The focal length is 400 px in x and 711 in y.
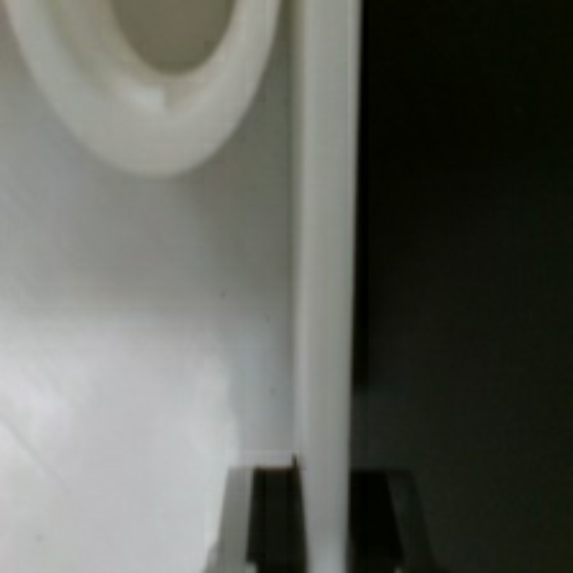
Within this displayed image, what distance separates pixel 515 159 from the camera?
0.345 ft

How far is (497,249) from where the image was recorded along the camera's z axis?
109 millimetres

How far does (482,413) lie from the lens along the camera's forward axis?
119 mm

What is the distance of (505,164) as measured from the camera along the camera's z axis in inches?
4.14

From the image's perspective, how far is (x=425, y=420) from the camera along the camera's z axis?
11.8 centimetres

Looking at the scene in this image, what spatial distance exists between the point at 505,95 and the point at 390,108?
1.15 inches

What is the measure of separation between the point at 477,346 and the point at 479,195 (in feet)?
0.081

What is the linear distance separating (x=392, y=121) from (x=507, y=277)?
42 mm

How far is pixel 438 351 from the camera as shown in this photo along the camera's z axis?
114 millimetres

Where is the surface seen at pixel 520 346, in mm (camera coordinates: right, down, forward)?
(66, 10, 116)

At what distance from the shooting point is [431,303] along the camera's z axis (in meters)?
0.111

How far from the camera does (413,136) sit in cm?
10.2

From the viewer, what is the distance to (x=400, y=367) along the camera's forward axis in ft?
0.375

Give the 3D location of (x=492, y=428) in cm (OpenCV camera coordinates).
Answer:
(6.0, 2.4, 12.0)

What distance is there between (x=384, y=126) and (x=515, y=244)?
4.1cm

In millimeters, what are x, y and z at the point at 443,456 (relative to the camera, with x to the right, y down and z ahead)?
(46, 29, 121)

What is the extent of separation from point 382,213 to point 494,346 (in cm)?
4.1
